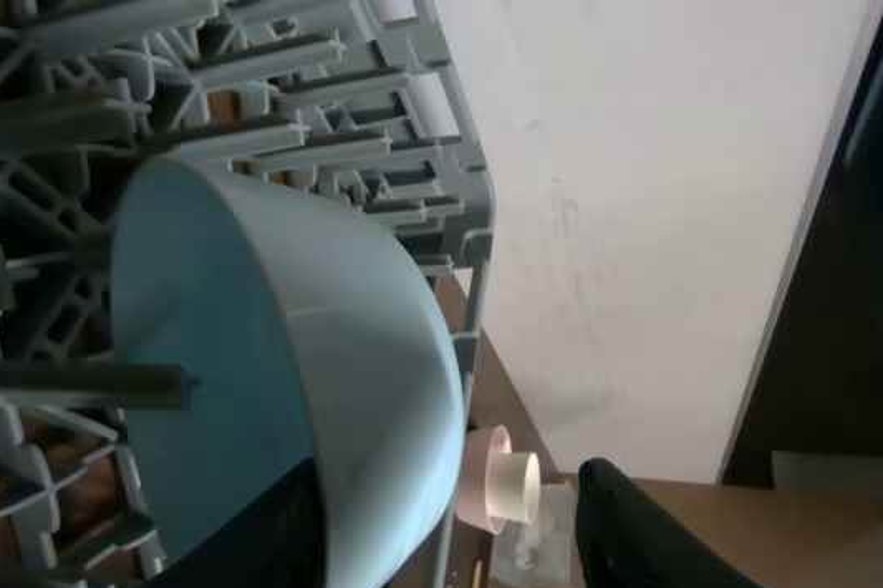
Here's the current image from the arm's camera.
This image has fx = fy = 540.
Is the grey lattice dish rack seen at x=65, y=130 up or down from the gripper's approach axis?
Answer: up
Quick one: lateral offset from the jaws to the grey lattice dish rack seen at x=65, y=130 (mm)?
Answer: left: 102
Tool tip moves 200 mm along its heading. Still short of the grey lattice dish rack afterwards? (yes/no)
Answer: no
